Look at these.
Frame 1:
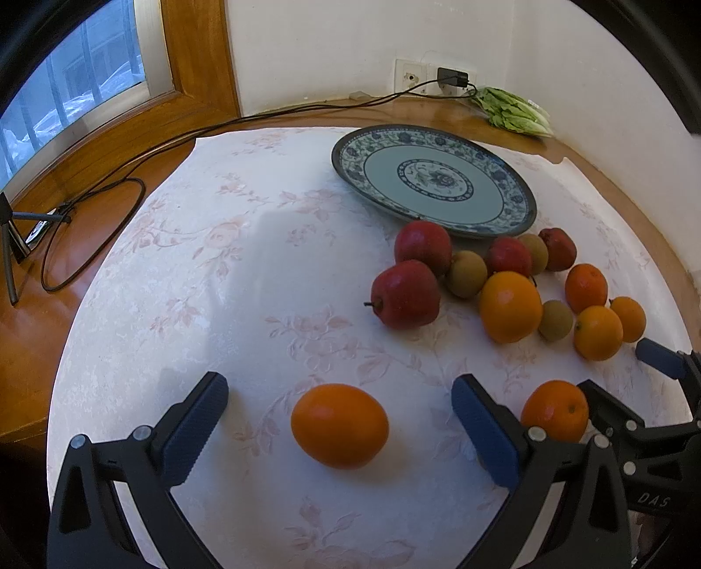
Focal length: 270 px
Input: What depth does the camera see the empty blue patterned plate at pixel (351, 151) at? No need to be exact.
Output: 0.21 metres.
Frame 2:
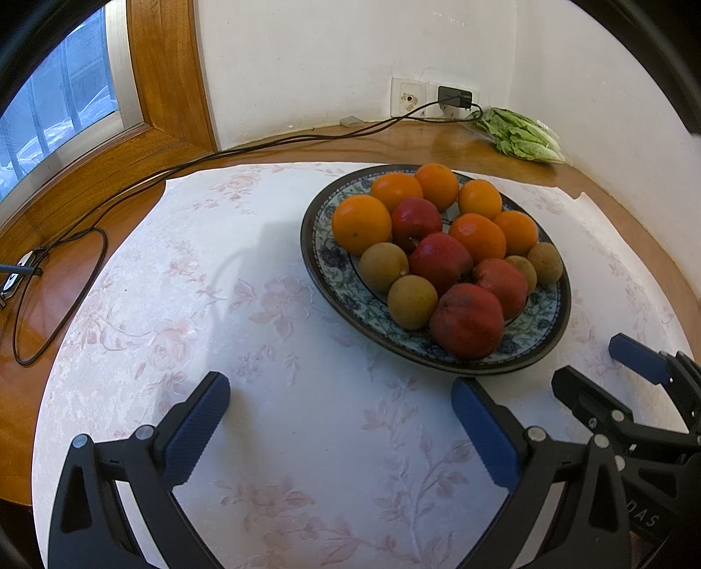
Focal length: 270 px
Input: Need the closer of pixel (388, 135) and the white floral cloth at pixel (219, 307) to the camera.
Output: The white floral cloth at pixel (219, 307).
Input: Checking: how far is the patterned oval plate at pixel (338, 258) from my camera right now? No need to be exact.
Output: 0.15 metres.
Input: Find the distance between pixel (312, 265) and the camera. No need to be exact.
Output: 0.13 metres.
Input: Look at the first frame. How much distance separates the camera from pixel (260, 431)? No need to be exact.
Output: 0.10 metres.
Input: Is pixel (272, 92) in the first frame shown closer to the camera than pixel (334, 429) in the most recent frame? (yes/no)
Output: No.
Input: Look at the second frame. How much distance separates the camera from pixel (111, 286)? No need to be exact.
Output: 0.15 metres.
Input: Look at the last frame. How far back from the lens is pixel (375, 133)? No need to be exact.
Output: 0.38 metres.
